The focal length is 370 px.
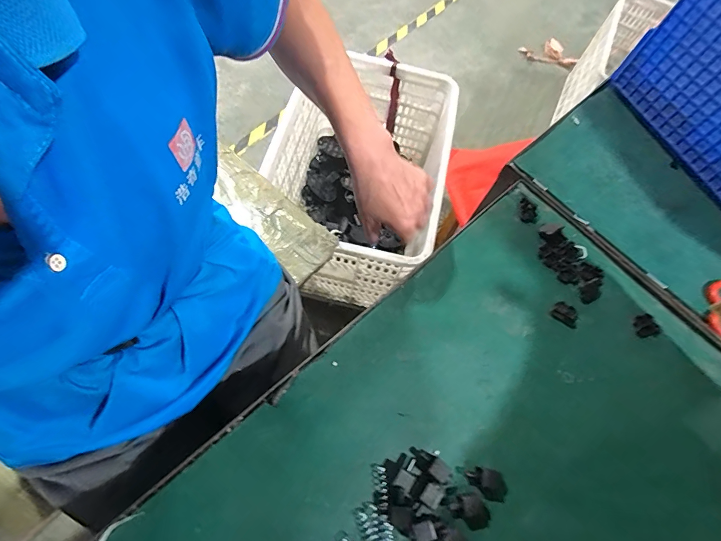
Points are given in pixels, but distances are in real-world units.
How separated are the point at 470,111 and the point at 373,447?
1.608 m

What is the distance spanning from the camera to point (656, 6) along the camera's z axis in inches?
54.04

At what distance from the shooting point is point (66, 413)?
36.4 cm

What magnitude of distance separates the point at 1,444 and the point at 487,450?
49.2cm

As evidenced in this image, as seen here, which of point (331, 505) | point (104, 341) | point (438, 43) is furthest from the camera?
point (438, 43)

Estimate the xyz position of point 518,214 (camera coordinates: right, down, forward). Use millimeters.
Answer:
(225, -80, 530)

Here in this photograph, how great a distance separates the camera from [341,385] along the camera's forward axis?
1.389ft

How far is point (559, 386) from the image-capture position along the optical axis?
436 millimetres

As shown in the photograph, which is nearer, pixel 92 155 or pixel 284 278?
pixel 92 155

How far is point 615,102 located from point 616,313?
39.7 centimetres

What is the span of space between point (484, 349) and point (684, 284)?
0.985 ft

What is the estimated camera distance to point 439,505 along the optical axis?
0.381 metres

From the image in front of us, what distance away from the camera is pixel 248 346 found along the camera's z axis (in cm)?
47.1

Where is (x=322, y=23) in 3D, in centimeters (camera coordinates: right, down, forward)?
(-3.6, -23.7, 35.5)

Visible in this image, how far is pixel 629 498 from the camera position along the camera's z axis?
384 mm

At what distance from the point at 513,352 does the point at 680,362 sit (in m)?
0.208

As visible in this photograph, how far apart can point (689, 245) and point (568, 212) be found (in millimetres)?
176

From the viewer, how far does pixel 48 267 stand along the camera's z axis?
19.8 centimetres

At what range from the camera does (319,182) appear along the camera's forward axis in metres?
1.148

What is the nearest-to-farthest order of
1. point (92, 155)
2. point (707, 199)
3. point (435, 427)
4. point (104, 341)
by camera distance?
point (92, 155)
point (104, 341)
point (435, 427)
point (707, 199)

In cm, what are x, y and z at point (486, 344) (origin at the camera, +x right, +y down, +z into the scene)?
(15.2, 9.0, 45.1)

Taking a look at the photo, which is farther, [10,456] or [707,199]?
[707,199]

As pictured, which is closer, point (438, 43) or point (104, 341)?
point (104, 341)
